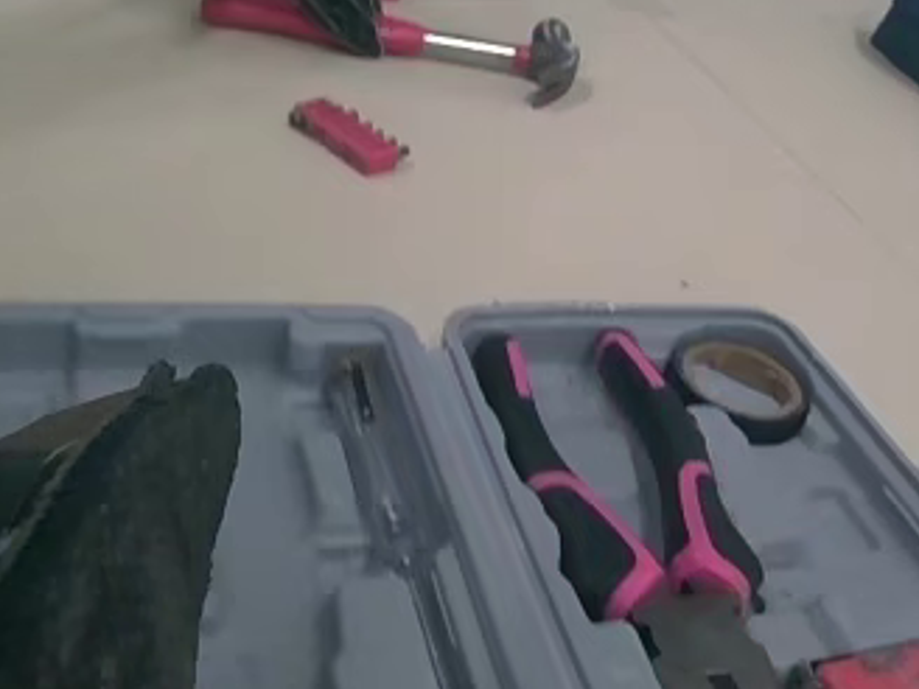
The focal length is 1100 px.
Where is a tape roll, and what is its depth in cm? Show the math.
Position in the image: (746, 376)
Opposite edges: (682, 341), (807, 416)
Span in pixels = sqrt((807 - 682)^2 + (416 - 341)^2) = 146 px
Actual span: about 4.4 cm
Distance from the camera = focal length * actual span / span in pixels = 1100 * 4.4 / 146 = 33.2 cm
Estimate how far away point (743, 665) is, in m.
0.234
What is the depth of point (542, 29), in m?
0.539
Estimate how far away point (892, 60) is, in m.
0.714
